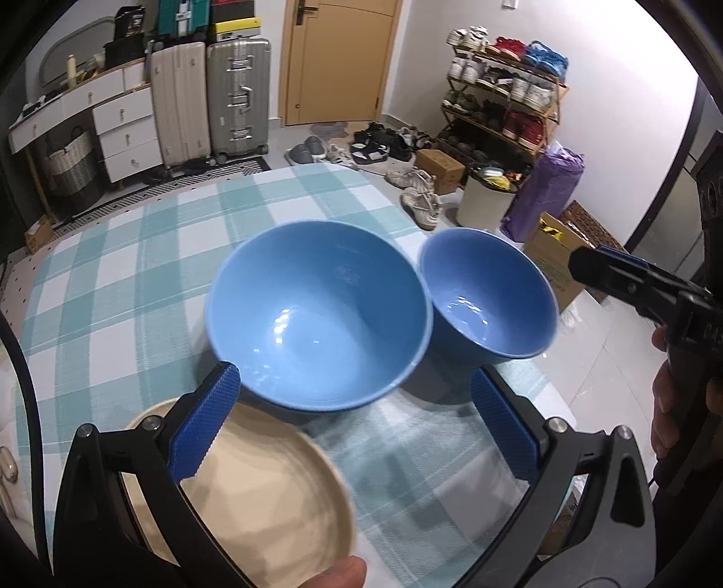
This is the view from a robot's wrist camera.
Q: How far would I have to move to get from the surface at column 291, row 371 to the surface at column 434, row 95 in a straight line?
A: They're about 102.4 inches apart.
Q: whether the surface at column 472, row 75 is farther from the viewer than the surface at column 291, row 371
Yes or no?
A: Yes.
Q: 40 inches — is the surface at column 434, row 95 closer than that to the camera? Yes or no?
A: No.
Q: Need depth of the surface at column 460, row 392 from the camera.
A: Around 12.4 inches.
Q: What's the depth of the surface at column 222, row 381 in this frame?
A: It's 3.7 inches away.
